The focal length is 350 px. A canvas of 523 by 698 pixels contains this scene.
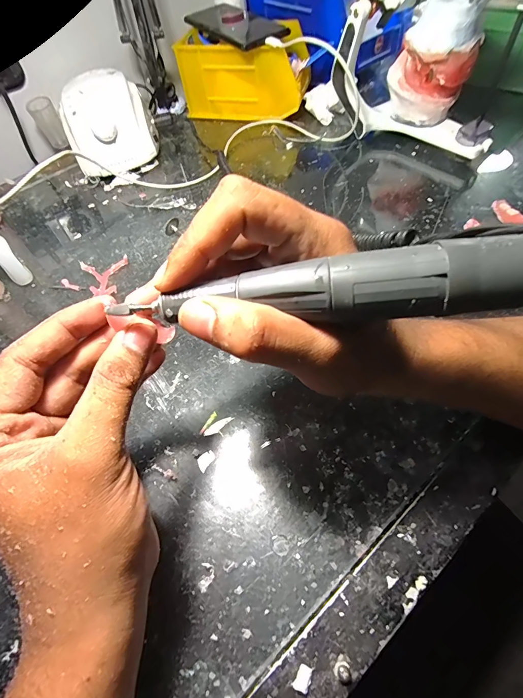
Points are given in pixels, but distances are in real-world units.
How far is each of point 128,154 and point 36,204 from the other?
131 millimetres

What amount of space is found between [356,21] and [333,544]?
475 mm

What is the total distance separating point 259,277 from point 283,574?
0.173m

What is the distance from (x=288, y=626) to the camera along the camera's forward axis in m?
0.190

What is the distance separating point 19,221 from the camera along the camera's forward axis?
0.414 meters

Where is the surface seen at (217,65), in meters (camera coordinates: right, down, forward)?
(-0.059, -0.377, 0.457)

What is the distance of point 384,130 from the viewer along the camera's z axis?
17.59 inches

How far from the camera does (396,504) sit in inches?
8.58

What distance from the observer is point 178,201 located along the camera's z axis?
1.304 ft

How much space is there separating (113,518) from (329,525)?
133 millimetres

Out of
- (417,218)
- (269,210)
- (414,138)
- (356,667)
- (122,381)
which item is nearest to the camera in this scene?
(269,210)

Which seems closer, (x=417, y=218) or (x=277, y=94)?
(x=417, y=218)

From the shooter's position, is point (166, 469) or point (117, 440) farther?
point (166, 469)

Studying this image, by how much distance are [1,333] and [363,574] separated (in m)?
0.353

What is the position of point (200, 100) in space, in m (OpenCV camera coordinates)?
(-0.087, -0.358, 0.496)

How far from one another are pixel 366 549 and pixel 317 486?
0.044m

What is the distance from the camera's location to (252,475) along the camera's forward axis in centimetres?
23.5

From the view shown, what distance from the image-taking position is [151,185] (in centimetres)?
42.4

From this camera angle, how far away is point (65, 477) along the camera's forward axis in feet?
0.435

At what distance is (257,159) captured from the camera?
45.1 centimetres

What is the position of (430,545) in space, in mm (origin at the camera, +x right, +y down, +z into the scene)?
(100, 116, 206)

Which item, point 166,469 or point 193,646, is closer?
point 193,646

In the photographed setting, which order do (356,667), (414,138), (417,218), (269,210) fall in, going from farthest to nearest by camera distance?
(414,138) → (417,218) → (356,667) → (269,210)
